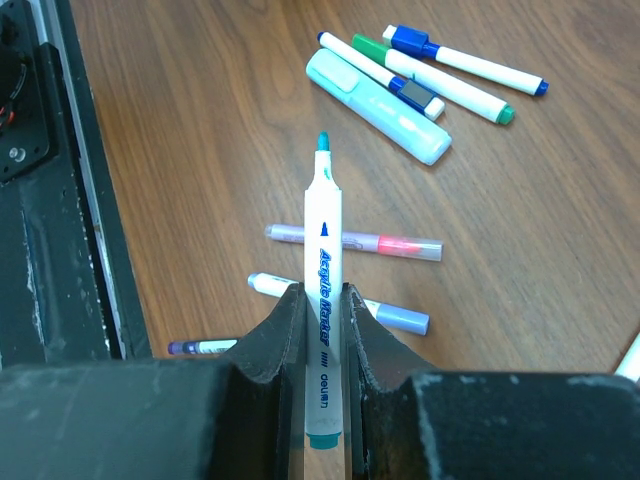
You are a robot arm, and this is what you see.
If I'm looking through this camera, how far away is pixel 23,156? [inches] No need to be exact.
It's 14 in away.
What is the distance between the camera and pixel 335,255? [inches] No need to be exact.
Maybe 5 in.
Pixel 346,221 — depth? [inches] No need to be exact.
It's 10 in away.
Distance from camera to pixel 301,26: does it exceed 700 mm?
no
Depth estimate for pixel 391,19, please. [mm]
Somewhere near 280 mm.
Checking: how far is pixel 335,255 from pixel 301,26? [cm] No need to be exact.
It's about 25 cm.
